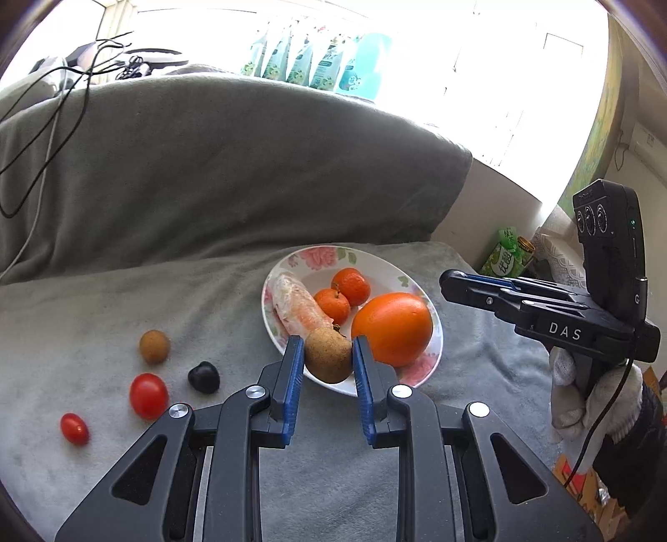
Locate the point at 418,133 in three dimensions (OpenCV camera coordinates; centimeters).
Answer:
(12.8, -20.5, 30.9)

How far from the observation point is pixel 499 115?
4.182 feet

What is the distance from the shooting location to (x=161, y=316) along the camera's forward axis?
19.4 cm

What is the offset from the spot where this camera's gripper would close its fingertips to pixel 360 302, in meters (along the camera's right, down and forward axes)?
(0.031, -0.009, 0.120)

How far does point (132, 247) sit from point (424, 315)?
12.47 inches

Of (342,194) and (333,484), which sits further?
(342,194)

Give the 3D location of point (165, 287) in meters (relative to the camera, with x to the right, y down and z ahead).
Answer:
(-0.161, 0.010, 0.217)

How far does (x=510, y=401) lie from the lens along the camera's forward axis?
0.219 metres

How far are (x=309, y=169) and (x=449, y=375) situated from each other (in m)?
0.279

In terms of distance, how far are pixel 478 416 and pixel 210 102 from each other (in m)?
0.289

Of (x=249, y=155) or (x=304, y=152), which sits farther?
(x=304, y=152)

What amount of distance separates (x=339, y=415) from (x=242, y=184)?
0.815 feet

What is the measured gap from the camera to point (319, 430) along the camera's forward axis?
0.166 metres

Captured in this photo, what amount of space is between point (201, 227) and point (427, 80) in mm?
1386

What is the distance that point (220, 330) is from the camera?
206 mm

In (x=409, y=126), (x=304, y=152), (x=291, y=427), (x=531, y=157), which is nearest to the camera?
(x=291, y=427)

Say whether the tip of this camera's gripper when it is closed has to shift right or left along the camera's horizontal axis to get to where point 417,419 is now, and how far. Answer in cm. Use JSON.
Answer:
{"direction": "right", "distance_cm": 2.7}

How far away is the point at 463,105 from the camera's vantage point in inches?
45.30

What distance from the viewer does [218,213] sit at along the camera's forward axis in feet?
0.884

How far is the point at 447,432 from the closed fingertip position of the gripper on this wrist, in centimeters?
7.8

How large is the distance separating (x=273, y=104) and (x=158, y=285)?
0.707 ft

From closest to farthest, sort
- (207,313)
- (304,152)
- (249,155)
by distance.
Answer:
(207,313) → (249,155) → (304,152)

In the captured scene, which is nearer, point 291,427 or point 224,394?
point 291,427

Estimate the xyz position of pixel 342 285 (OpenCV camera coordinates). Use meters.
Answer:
(0.013, 0.008, 0.247)

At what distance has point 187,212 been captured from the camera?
24.9cm

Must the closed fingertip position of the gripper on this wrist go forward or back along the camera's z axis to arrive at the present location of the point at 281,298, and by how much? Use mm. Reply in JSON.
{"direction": "forward", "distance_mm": 67}

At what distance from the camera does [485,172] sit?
44.8 centimetres
